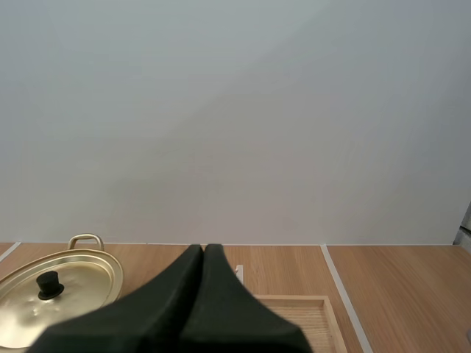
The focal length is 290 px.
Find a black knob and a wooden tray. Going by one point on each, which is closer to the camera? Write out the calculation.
Black knob: pixel (51, 288), depth: about 34.4 cm
Wooden tray: pixel (311, 312), depth: about 40.6 cm
Comparison: 34.4 < 40.6
Closer to the camera: black knob
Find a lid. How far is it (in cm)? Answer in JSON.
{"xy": [66, 284], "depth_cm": 36.6}
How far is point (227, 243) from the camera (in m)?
0.567
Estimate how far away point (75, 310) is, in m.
0.333
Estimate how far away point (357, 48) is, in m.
0.399
